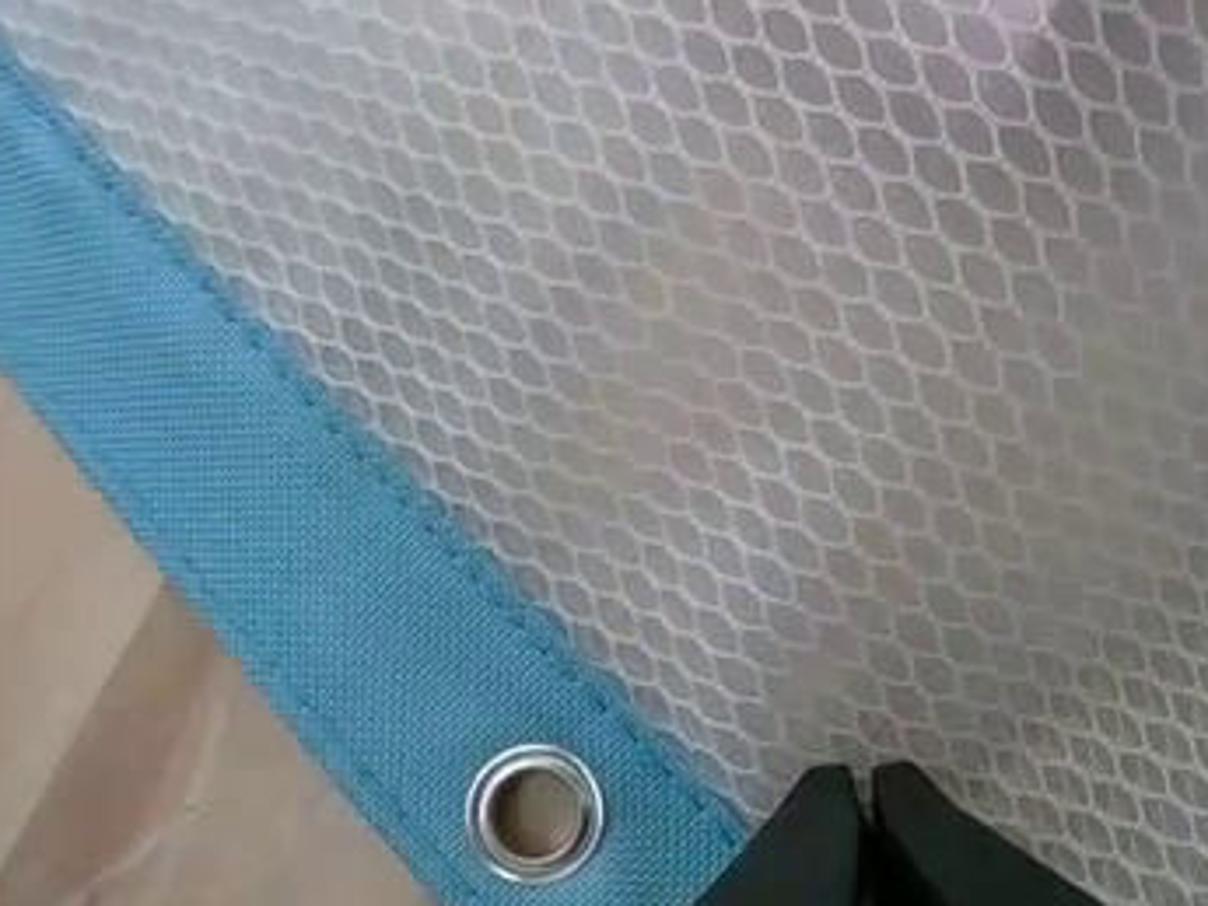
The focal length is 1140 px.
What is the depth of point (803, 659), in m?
0.106
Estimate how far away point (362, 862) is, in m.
0.106
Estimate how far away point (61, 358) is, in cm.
11.2
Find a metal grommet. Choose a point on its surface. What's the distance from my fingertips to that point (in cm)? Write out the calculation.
Where the fingertips would meet: pixel (859, 822), depth ≈ 11.0 cm
Metal grommet: pixel (530, 802), depth ≈ 10.7 cm
Ahead = object depth - fingertip depth = 10.7 - 11.0 = -0.3 cm
Right of the fingertips ≈ -3.1 cm
Down from the fingertips ≈ -0.2 cm
Straight-line distance = √(ahead² + right² + down²) = √((-0.3)² + (-3.1)² + (-0.2)²) = 3.1 cm
